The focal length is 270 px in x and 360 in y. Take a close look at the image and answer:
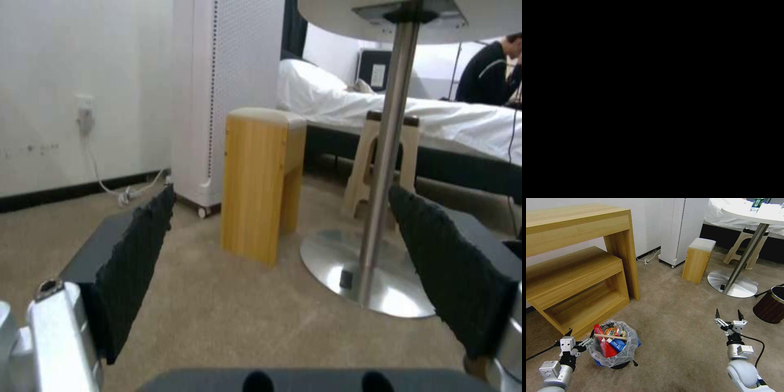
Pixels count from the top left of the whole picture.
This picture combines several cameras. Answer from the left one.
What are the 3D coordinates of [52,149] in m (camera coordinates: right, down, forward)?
(-0.993, -0.163, 1.244)

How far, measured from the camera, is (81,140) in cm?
133.9

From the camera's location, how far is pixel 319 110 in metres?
2.313

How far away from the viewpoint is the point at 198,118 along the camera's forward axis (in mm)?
1242

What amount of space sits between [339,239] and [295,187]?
29.6 centimetres

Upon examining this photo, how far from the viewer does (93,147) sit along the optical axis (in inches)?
54.94

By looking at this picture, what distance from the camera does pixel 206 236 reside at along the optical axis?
1162 millimetres

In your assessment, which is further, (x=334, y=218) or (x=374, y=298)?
(x=334, y=218)

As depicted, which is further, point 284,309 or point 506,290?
point 284,309

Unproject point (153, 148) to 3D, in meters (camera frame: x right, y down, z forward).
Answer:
(-0.696, -0.224, 1.692)

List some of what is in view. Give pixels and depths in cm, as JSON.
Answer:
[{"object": "wood stool", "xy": [261, 179], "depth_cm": 97.5}]

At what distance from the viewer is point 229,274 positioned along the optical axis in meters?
0.944

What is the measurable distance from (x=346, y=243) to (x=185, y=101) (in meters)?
0.941

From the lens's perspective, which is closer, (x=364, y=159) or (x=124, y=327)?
(x=124, y=327)

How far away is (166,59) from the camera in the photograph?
1.647 metres

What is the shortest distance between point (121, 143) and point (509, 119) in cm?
222.1

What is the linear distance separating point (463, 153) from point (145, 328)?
6.289 feet

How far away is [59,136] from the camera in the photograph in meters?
1.260
